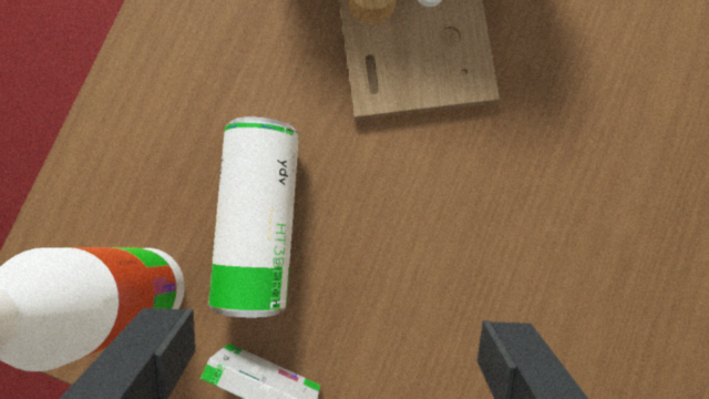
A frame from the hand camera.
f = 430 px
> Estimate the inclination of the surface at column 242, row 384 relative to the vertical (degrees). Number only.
90
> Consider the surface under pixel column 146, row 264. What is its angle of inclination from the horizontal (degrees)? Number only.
90
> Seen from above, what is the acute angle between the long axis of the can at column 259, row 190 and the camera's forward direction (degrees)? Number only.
1
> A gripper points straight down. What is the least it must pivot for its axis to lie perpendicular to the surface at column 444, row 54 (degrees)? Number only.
0
